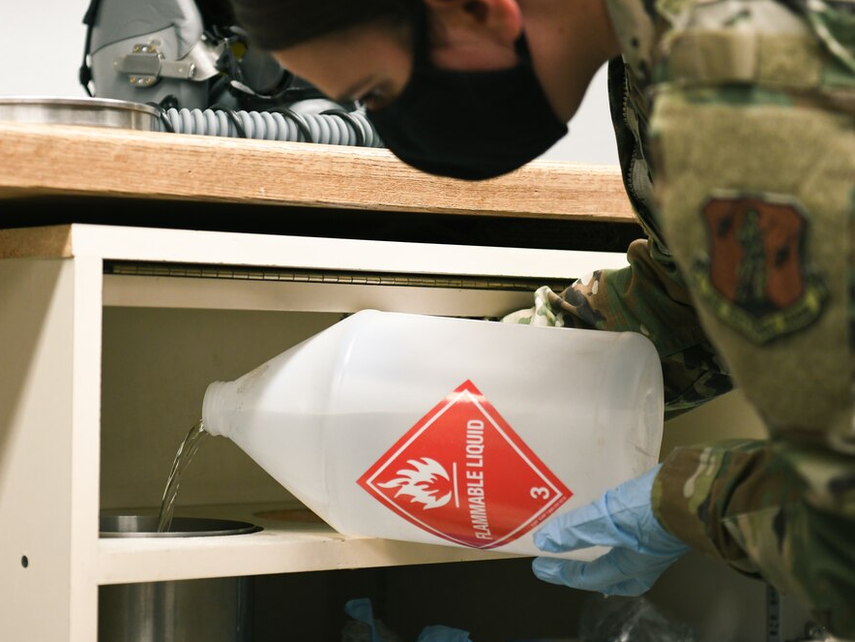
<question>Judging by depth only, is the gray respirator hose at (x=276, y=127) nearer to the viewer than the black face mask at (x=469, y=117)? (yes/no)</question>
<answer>no</answer>
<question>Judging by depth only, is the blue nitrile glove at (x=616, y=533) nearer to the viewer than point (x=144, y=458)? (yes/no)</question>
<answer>yes</answer>
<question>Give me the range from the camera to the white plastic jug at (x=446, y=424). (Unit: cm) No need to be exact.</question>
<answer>about 134 cm</answer>
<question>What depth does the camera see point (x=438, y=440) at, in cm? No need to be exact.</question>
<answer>about 133 cm</answer>
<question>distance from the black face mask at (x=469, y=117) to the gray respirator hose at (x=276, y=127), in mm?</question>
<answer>about 390 mm</answer>
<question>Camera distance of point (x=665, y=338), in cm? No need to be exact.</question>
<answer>about 146 cm</answer>
